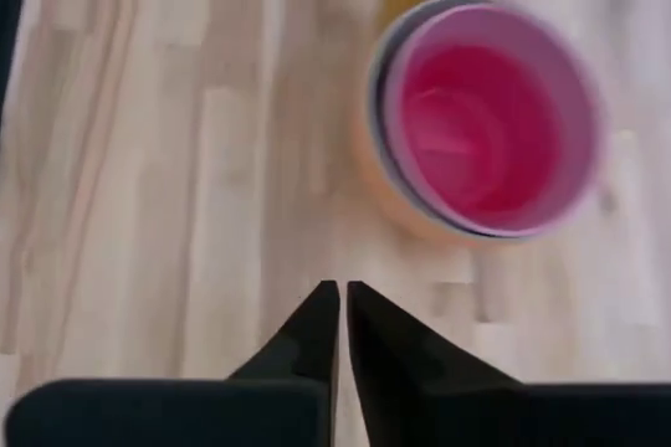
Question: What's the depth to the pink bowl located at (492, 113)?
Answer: The depth is 314 millimetres.

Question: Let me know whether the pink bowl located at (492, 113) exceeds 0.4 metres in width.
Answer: No.

